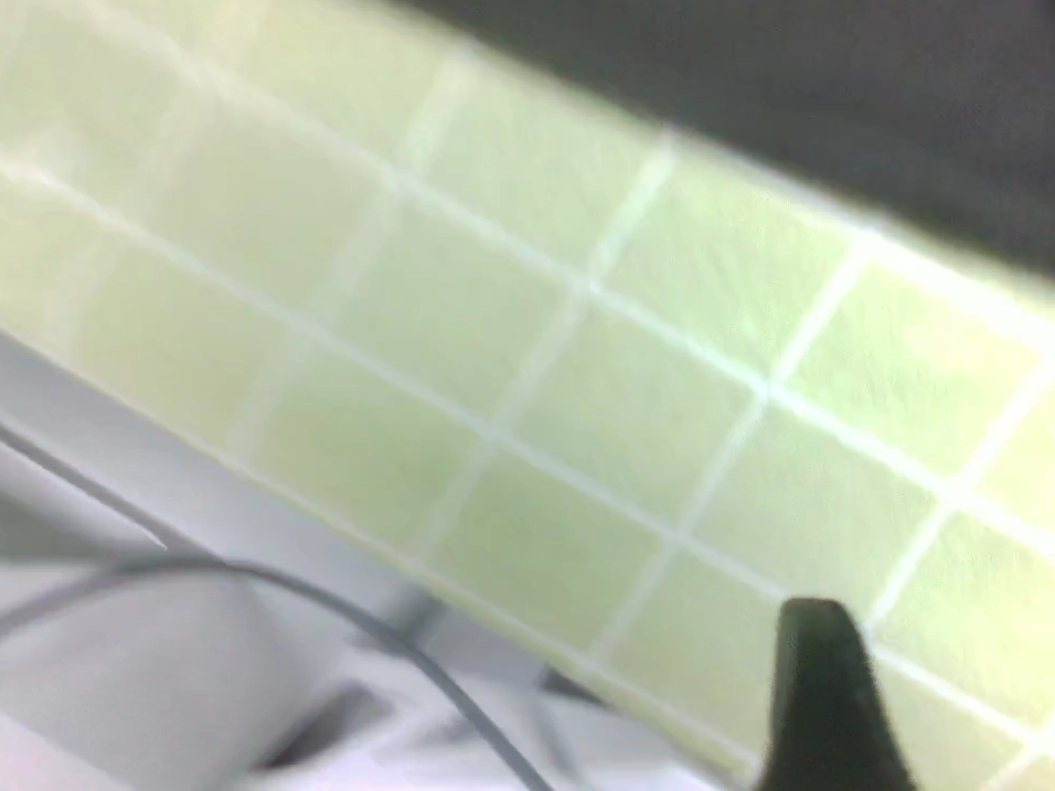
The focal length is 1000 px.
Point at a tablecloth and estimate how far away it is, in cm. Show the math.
Location: (569, 383)
Endpoints: (508, 634), (678, 134)
Span in pixels = sqrt((678 - 508)^2 + (634 - 134)^2) = 528 px
Actual span ≈ 12.5 cm
Distance from the camera = focal length * actual span / span in pixels = 1000 * 12.5 / 528 = 23.7 cm
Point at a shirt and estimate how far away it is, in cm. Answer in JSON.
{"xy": [903, 130], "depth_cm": 22.1}
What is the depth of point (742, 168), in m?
0.224
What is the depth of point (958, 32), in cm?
21.7
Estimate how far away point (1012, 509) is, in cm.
23.4
